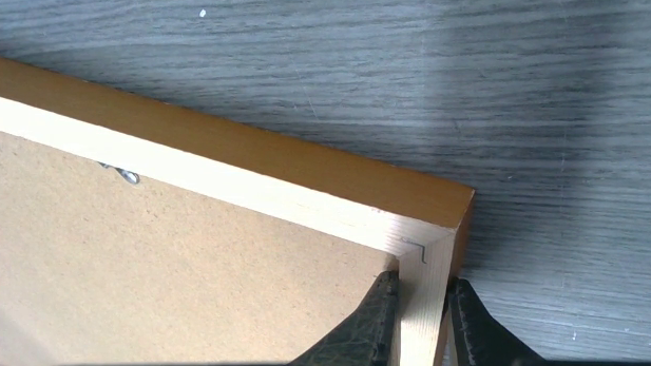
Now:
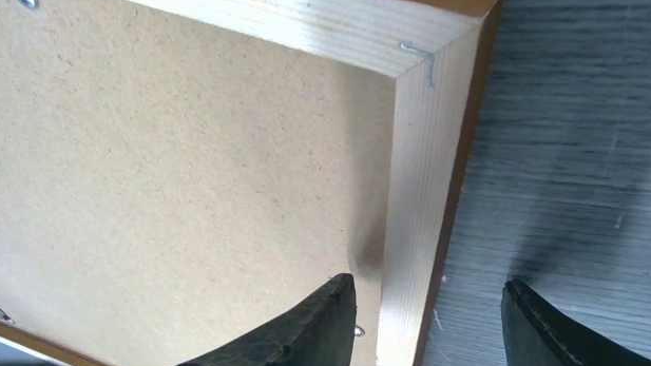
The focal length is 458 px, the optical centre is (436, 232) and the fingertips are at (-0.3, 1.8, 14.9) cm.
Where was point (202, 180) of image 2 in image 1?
[249, 296]
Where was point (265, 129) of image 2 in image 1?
[303, 267]
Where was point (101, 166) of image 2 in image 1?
[168, 280]
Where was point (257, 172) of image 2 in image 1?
[295, 294]
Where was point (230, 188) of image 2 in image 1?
[272, 302]
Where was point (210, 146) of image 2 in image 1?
[258, 274]
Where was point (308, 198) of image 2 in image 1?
[334, 314]
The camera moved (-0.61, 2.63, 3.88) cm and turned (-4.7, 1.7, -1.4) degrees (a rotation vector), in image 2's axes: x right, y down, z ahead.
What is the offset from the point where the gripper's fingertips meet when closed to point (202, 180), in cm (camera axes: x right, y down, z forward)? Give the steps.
Match in image 1: (249, 296)
Lens distortion: small
Corrected for the turn = (249, 296) rotated by (4.7, -1.7, 1.4) degrees = (233, 254)
Parallax in y = 254 - 180 = 74 px
Pixels from centre = 254 - 232 = 22 px
Depth = (focal length * move down - pixels from centre * move ahead) / parallax = (458 * 2.63 - 22 * 3.88) / 74 = (1204.54 - 85.36) / 74 = 1119.18 / 74 = 15.1 cm
Right of the camera = (x - centre x) * depth / focal length = (202 - 436) * 15.1 / 458 = -7.7 cm
Down from the camera = (y - centre y) * depth / focal length = (180 - 232) * 15.1 / 458 = -1.7 cm
From the fingertips = (right, down, depth) - fingertips = (-7.7, -1.7, 15.1) - (-0.3, 1.8, 14.9) = (-7.4, -3.5, 0.2) cm
Between the fingers? no
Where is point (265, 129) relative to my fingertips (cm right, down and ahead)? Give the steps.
Match in image 1: (303, 267)
Lens distortion: small
Corrected for the turn = (303, 267) rotated by (4.7, -1.7, 1.4) degrees = (288, 226)
Parallax in y = 226 - 129 = 97 px
Pixels from centre = 226 - 232 = -6 px
Depth = (focal length * move down - pixels from centre * move ahead) / parallax = (458 * 2.63 - (-6) * 3.88) / 97 = (1204.54 - (-23.28)) / 97 = 1227.82 / 97 = 12.7 cm
Right of the camera = (x - centre x) * depth / focal length = (265 - 436) * 12.7 / 458 = -4.7 cm
Down from the camera = (y - centre y) * depth / focal length = (129 - 232) * 12.7 / 458 = -2.9 cm
From the fingertips = (right, down, depth) - fingertips = (-4.7, -2.9, 12.7) - (-0.3, 1.8, 14.9) = (-4.4, -4.7, -2.2) cm
Between the fingers? no
